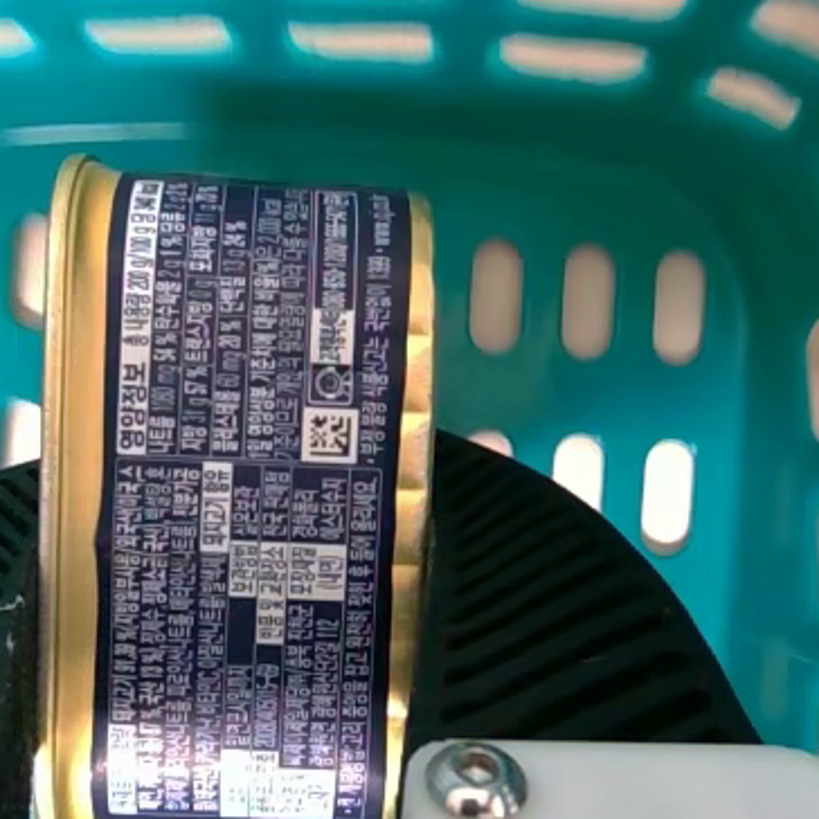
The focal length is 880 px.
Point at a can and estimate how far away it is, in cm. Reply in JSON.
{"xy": [266, 498], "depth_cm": 10.8}
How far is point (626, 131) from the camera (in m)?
0.158
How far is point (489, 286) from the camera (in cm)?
16.9
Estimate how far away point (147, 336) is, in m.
0.107
